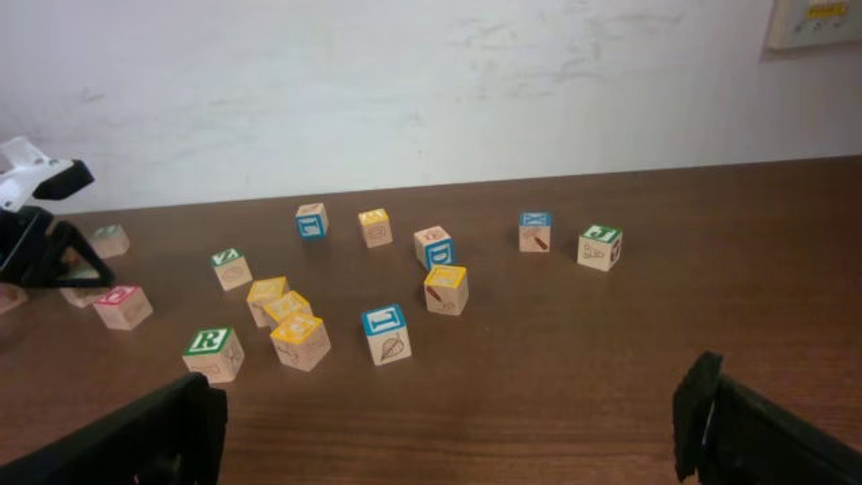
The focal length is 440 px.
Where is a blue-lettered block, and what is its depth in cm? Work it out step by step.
Pixel: (433, 241)
Opposite edges: (416, 252), (452, 243)
Size in pixels = √((452 − 416)² + (252 − 243)²) = 37 px
Real size ≈ 3.9 cm
Depth = focal length × real size ÷ size in pixels = 440 × 3.9 ÷ 37 = 46.4 cm
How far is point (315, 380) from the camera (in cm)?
33.4
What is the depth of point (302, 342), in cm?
33.1
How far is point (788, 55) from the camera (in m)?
0.518
